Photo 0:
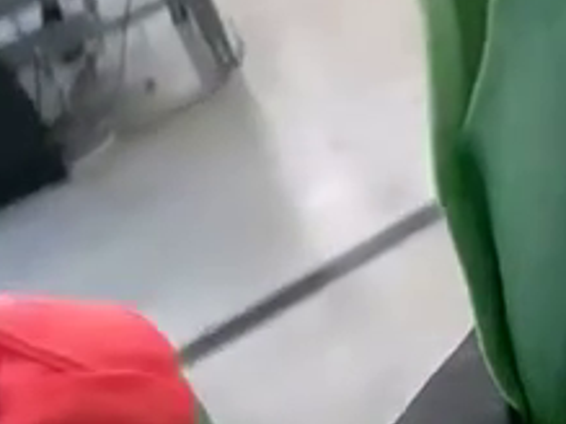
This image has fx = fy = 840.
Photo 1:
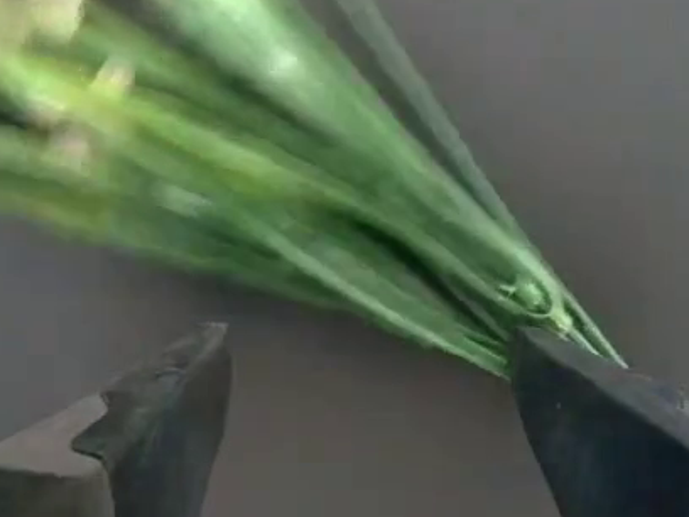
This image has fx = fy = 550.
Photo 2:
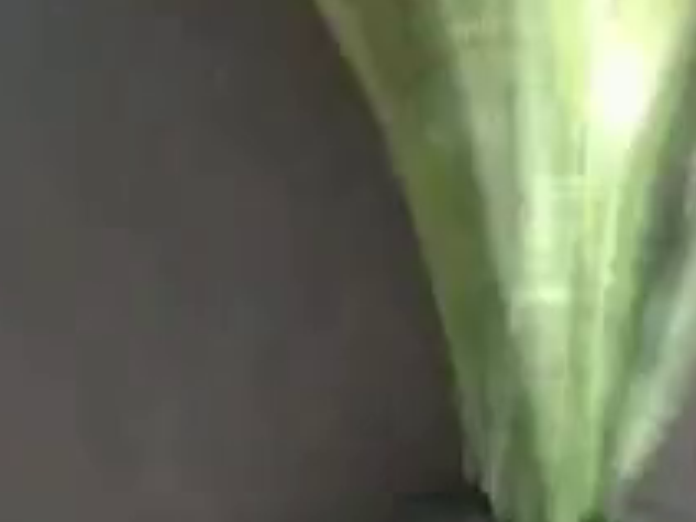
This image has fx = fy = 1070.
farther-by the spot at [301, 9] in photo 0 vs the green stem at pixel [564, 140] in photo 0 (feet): 11
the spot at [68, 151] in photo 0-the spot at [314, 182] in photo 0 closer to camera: spot at [314, 182] in photo 0
